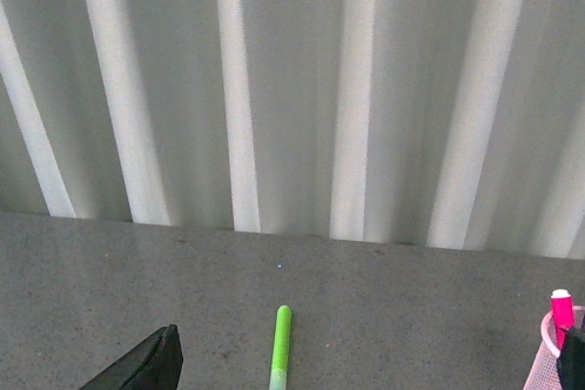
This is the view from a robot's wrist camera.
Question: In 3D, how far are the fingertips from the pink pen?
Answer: ~31.3 cm.

